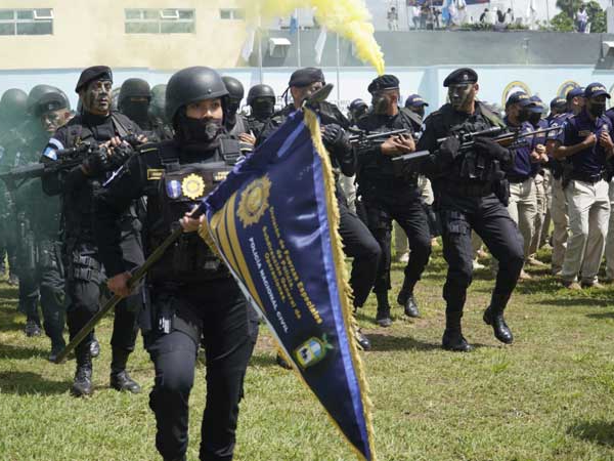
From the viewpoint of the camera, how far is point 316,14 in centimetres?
1772

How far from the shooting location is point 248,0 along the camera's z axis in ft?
69.5

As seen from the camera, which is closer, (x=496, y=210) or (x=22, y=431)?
(x=22, y=431)

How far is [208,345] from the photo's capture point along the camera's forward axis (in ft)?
15.3

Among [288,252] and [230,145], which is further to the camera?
[230,145]

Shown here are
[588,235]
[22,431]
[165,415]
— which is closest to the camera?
[165,415]

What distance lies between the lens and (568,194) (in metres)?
12.1

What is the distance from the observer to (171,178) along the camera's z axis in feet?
14.9

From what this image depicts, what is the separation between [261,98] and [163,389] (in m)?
6.21

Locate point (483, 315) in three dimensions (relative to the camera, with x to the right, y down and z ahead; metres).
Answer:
(1.81, 0.87, 9.84)

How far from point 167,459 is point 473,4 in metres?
48.7

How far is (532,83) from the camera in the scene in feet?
102

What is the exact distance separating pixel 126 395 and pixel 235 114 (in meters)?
3.04

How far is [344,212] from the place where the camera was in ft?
27.0

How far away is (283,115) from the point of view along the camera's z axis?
8100 millimetres

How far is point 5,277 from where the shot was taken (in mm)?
14369

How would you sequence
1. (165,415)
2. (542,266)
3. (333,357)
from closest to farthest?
(333,357) → (165,415) → (542,266)

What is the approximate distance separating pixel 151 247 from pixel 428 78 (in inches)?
1000

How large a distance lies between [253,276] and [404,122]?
6242 millimetres

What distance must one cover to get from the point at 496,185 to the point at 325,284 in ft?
17.5

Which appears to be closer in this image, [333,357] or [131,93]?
[333,357]

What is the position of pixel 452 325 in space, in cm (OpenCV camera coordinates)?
(131, 85, 860)

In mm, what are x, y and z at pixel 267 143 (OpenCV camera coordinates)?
(-162, -355, 3922)
